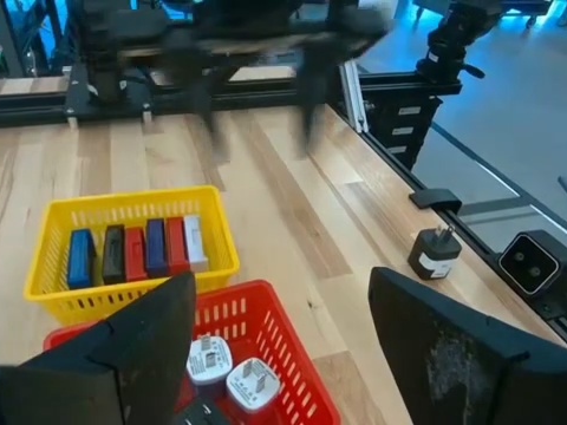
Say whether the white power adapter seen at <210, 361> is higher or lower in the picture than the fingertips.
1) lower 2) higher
1) lower
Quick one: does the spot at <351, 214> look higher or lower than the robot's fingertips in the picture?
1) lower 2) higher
2) higher
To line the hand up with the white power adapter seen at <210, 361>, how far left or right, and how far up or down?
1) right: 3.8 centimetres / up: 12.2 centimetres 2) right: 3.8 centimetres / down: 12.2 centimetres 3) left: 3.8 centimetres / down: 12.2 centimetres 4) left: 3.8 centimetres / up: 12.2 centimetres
3) left: 3.8 centimetres / down: 12.2 centimetres
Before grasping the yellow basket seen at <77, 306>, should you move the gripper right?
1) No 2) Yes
1) No
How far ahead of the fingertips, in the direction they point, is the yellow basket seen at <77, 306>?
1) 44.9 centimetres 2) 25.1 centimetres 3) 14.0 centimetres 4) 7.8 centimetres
3) 14.0 centimetres
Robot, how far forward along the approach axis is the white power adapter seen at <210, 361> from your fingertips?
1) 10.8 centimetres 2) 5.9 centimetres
1) 10.8 centimetres
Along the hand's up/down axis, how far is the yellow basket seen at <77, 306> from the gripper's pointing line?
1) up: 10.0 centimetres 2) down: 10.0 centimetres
2) down: 10.0 centimetres
